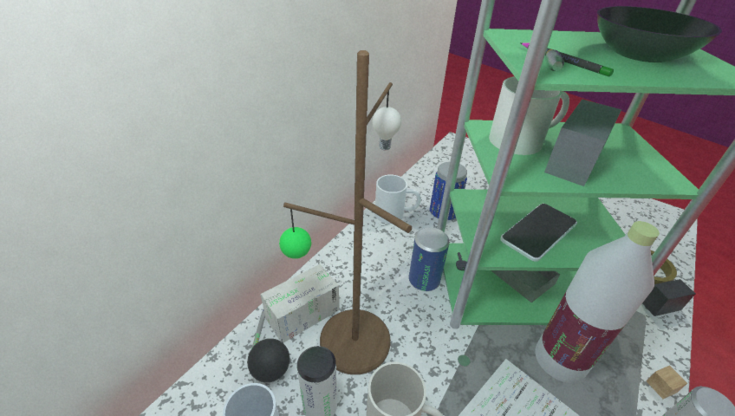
1. Estimate how far from the lens the phone at (x=538, y=231) is.
Roughly 70.4 cm
2. what's the real distance the can at (x=317, y=381) to the spot at pixel (x=574, y=371)
Roughly 42.0 cm
3. Using depth, how far is the phone at (x=538, y=231) from the mug at (x=533, y=120)?
Roughly 21.6 cm
4. how far is the spot at pixel (x=175, y=42) from the plug at (x=554, y=60) in real life
Roughly 45.6 cm
5. Can you tell how far the mug at (x=533, y=120) is from the camera?
Roughly 58.6 cm
6. Estimate the camera's range to the spot at pixel (x=175, y=42).
Roughly 48.8 cm
7. what depth is the can at (x=317, y=381) at
Roughly 52.4 cm
8. does the camera sit more than 40 cm from the spot at pixel (x=627, y=16)
Yes
